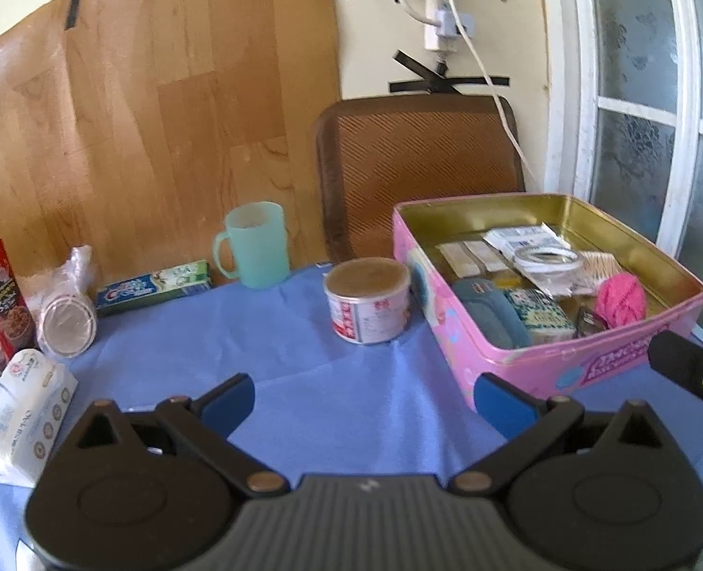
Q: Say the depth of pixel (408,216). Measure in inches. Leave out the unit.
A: 19.0
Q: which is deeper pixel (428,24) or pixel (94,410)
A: pixel (428,24)
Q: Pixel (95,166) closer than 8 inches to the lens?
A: no
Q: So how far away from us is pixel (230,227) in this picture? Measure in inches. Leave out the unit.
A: 17.2
